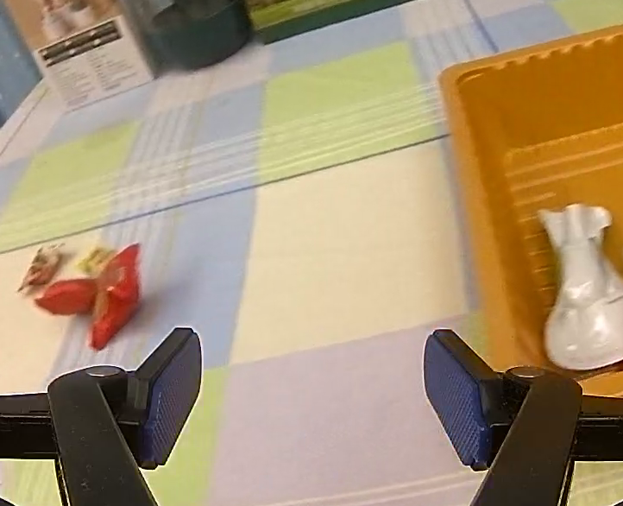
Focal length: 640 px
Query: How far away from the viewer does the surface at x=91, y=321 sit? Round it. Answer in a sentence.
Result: The surface at x=91, y=321 is at a depth of 0.47 meters.
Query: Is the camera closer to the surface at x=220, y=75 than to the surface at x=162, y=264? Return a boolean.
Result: False
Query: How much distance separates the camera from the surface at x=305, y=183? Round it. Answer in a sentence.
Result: The distance from the camera to the surface at x=305, y=183 is 0.50 meters.
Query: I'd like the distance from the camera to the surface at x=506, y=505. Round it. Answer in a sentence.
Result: From the lens, the surface at x=506, y=505 is about 0.06 meters away.
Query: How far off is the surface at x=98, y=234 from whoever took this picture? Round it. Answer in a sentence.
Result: Measured from the camera, the surface at x=98, y=234 is 0.55 meters away.
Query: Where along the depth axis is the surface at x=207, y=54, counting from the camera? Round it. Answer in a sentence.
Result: The surface at x=207, y=54 appears at a camera distance of 0.72 meters.
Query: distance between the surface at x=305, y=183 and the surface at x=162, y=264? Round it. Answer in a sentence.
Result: In the real scene, the surface at x=305, y=183 and the surface at x=162, y=264 are separated by 0.13 meters, point to point.
